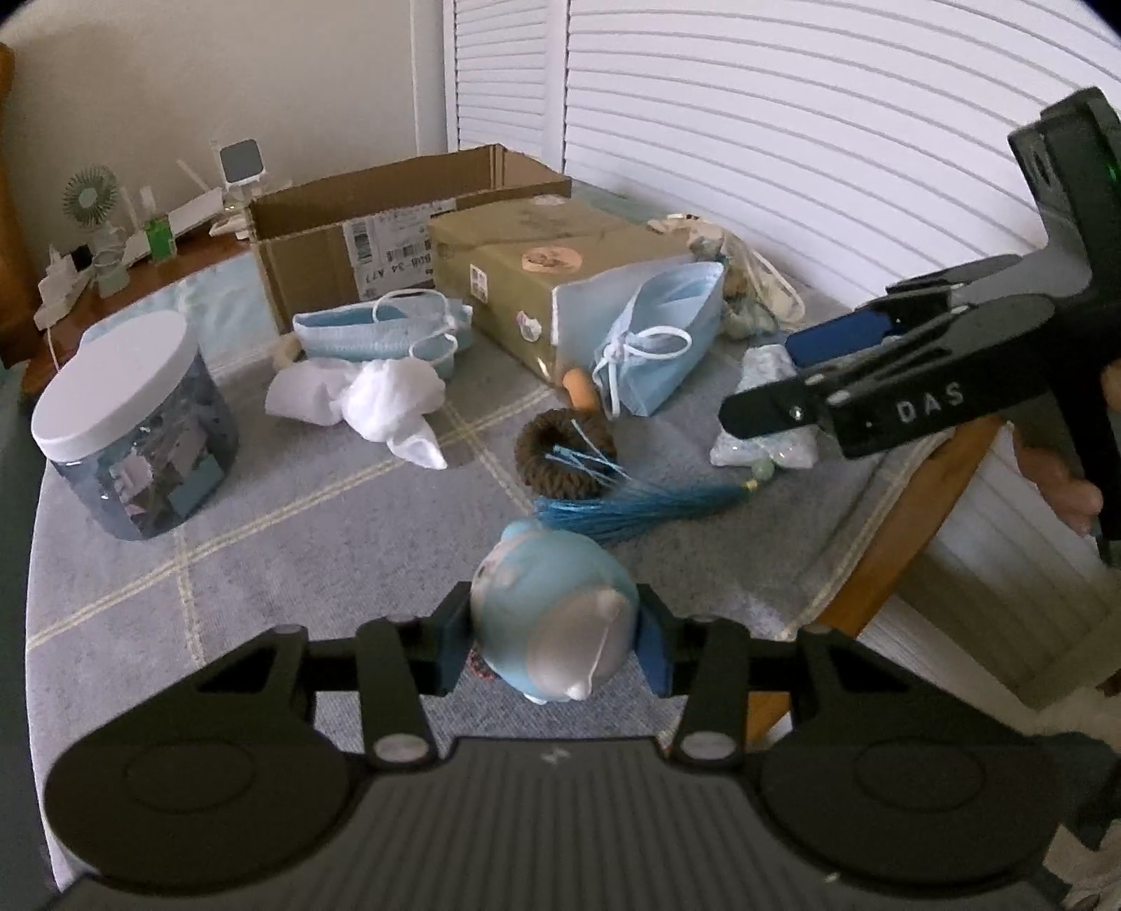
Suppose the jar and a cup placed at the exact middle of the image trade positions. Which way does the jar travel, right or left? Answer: right
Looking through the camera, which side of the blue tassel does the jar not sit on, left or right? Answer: right
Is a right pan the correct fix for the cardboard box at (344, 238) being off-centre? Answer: no
